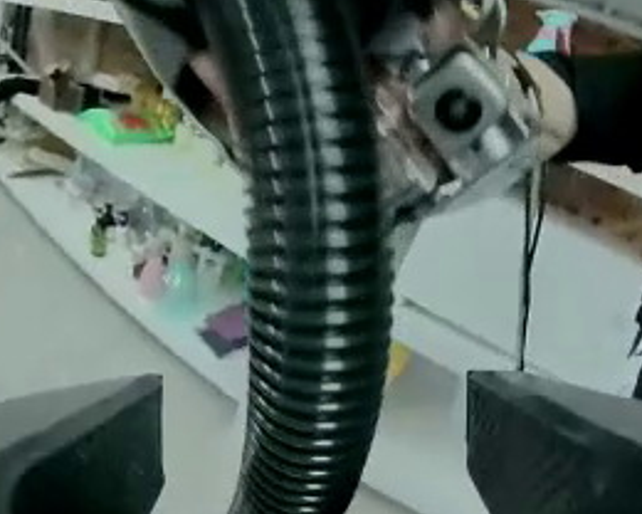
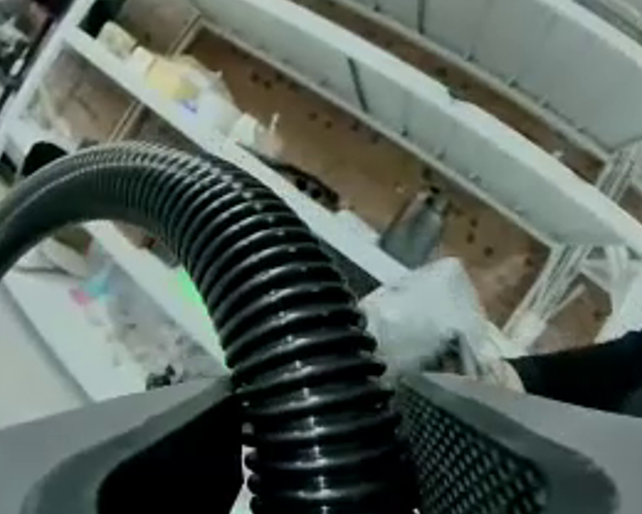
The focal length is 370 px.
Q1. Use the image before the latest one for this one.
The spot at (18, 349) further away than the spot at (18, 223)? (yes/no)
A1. no

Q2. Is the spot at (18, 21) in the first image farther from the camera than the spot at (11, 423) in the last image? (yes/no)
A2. yes

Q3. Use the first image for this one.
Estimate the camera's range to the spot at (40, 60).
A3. 2.3 m

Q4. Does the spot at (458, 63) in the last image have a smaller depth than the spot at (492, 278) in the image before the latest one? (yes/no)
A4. no

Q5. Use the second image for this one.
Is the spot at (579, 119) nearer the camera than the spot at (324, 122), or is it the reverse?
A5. the spot at (579, 119)

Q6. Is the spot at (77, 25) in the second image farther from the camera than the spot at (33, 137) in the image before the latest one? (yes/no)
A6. no

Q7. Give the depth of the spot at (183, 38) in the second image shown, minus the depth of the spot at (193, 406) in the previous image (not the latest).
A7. 0.5 m

